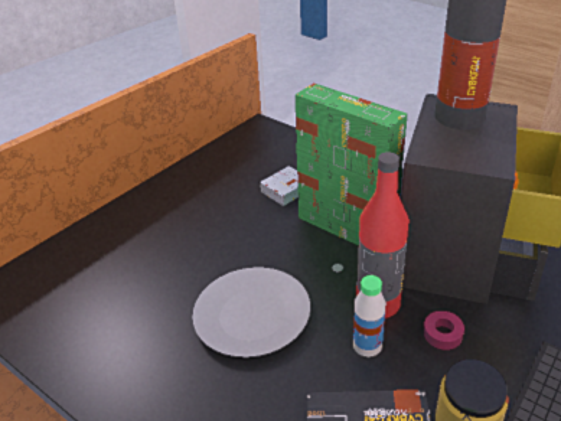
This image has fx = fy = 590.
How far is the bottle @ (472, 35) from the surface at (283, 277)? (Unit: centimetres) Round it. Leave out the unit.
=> 52
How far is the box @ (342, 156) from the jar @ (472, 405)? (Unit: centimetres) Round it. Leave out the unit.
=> 47
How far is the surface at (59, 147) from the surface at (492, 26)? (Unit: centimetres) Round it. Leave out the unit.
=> 80
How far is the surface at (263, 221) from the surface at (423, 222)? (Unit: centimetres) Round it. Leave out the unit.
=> 38
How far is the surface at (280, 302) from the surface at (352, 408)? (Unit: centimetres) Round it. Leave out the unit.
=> 25
